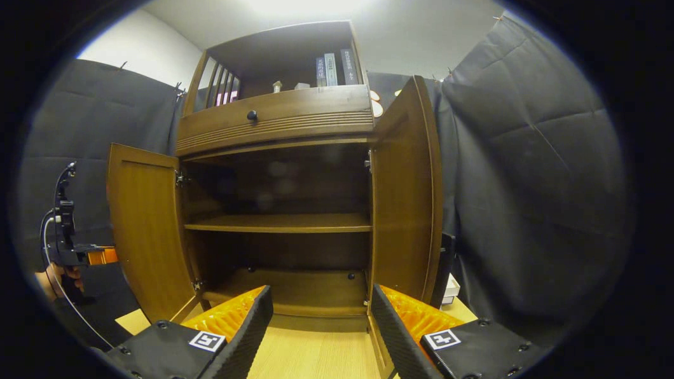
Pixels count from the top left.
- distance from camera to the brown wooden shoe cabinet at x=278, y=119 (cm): 46
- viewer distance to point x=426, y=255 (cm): 17
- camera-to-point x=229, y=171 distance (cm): 78
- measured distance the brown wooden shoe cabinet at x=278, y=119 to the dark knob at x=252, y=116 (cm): 7
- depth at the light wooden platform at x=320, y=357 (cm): 35
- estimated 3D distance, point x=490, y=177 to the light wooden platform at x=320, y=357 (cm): 100
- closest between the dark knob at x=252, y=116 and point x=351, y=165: dark knob at x=252, y=116
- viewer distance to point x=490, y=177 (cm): 74
